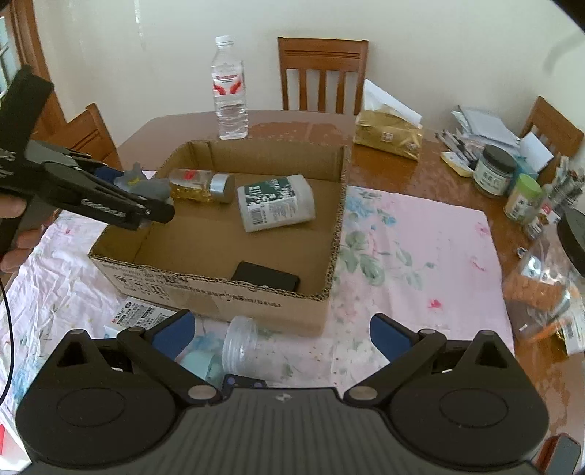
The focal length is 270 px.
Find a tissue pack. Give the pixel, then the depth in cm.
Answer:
(389, 133), 44.2 cm

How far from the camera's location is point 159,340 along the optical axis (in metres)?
0.096

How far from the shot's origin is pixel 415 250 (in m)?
0.319

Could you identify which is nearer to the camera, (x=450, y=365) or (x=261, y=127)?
(x=450, y=365)

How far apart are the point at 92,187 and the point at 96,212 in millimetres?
17

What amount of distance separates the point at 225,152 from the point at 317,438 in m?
0.415

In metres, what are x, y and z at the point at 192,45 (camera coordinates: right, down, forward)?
(-0.449, -1.021, 1.015)

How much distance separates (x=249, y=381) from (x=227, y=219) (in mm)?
212

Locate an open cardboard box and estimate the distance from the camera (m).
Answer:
(226,292), 0.217 m

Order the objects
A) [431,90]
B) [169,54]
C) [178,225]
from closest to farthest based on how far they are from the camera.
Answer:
[178,225], [431,90], [169,54]

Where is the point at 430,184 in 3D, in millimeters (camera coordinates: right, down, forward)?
(252, -113, 409)

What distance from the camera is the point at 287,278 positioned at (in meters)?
0.278

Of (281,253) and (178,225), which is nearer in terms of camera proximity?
(281,253)

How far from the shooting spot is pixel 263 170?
0.410 meters

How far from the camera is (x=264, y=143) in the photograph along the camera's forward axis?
37.8 cm

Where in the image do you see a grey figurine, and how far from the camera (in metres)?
(144, 185), 0.225 metres

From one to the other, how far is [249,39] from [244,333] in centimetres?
129.6

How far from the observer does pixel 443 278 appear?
29.0 cm

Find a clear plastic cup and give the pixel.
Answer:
(241, 345)

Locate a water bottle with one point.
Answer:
(229,90)

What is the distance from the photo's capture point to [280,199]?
298 mm

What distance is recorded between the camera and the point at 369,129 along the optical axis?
457 mm
